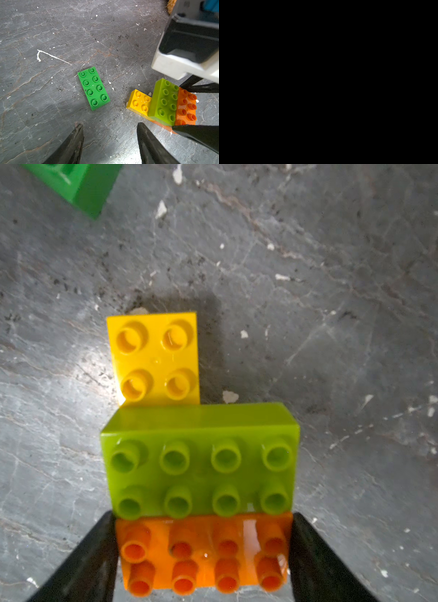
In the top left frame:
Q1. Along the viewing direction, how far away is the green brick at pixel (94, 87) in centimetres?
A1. 15.1 cm

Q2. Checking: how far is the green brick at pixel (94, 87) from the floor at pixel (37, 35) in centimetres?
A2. 15.9 cm

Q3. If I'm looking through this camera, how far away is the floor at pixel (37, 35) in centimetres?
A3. 18.5 cm

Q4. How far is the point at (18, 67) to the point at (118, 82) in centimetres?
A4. 17.7 cm

